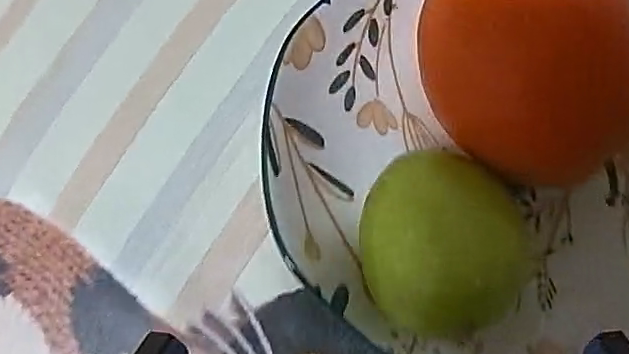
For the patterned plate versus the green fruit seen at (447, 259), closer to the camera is the green fruit.
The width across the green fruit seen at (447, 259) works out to 5.2 centimetres.
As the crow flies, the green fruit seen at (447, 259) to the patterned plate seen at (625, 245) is 9.5 centimetres.
